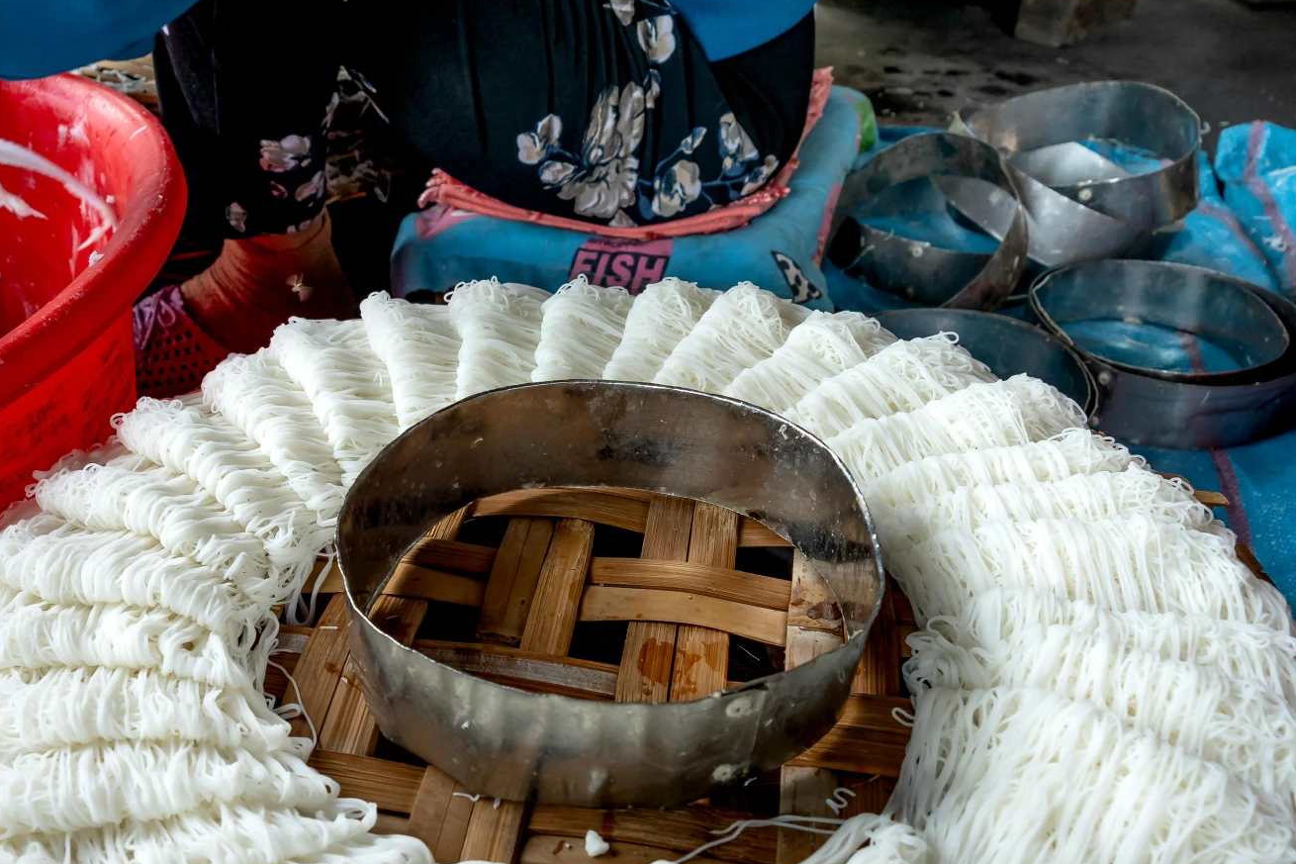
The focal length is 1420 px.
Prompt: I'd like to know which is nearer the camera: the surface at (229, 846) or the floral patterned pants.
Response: The surface at (229, 846)

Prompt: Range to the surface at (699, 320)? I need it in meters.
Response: About 0.870 m

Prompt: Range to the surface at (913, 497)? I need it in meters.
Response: About 0.764 m

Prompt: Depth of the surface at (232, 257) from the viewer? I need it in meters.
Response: About 1.197 m

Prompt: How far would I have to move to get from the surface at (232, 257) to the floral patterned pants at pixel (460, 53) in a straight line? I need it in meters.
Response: About 0.307 m

